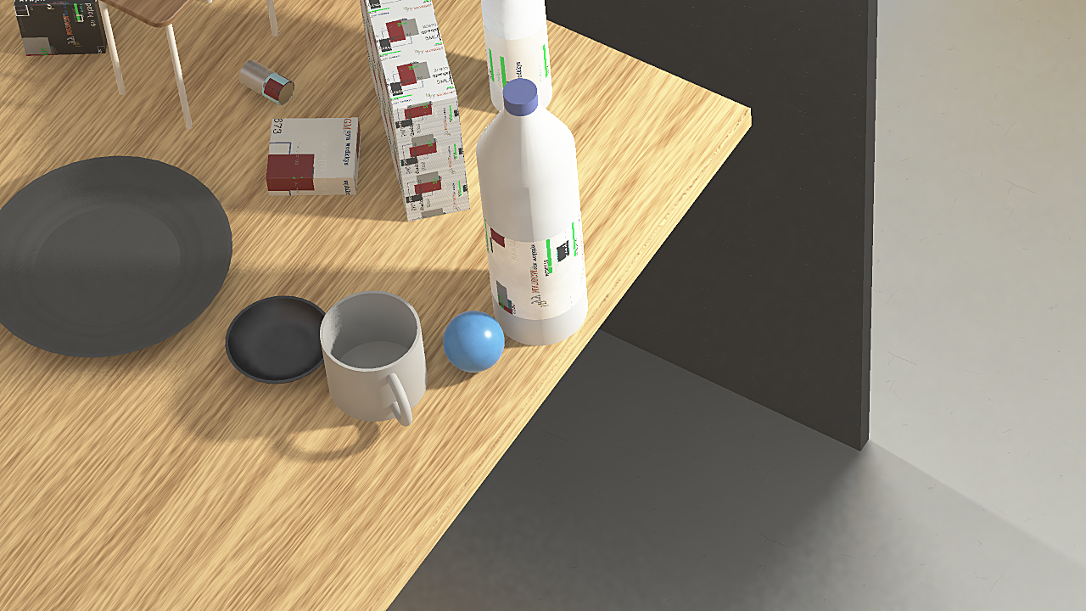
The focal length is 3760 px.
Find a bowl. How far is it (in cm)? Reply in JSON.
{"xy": [276, 339], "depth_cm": 349.7}
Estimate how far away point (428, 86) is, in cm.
346.0
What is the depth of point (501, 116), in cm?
328.4
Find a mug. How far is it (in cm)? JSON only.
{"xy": [374, 356], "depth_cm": 347.9}
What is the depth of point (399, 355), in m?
3.48
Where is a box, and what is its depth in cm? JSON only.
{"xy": [60, 26], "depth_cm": 369.7}
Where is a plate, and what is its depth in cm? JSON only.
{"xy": [109, 255], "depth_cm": 356.9}
